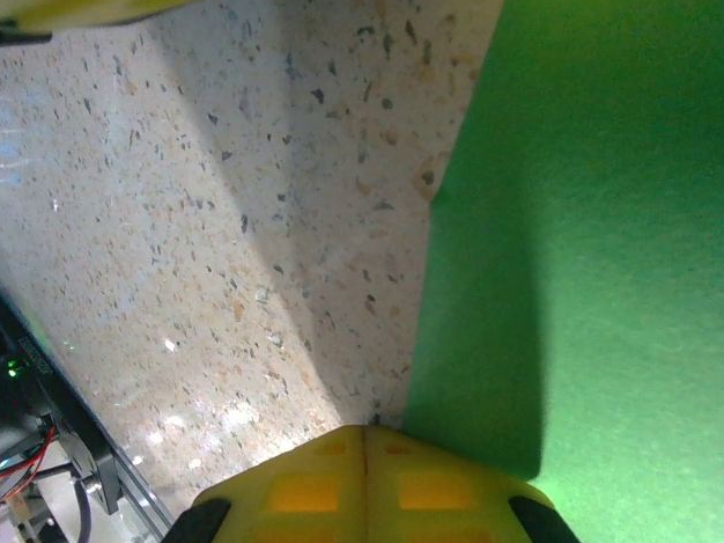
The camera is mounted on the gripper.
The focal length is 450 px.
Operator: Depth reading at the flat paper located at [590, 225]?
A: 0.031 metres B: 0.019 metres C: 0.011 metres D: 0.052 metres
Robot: D: 0.052 metres
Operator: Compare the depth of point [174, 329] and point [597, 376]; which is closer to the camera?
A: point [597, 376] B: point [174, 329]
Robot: A: point [597, 376]
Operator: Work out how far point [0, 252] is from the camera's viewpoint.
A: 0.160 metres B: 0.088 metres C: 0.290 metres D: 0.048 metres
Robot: C: 0.290 metres
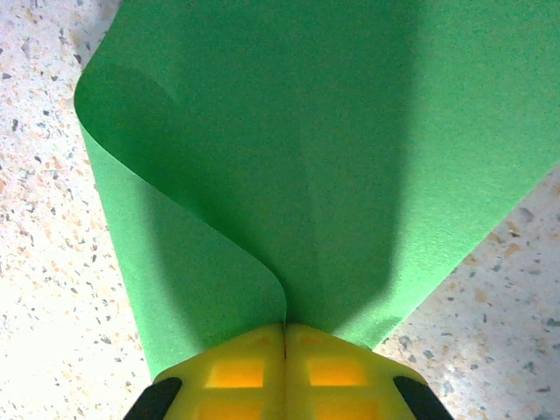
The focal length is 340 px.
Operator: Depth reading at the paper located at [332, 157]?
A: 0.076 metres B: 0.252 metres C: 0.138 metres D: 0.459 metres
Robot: A: 0.076 metres
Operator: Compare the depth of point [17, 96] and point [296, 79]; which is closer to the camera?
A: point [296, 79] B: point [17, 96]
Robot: A: point [296, 79]
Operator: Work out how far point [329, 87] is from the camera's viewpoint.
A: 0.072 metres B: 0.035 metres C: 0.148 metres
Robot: A: 0.072 metres
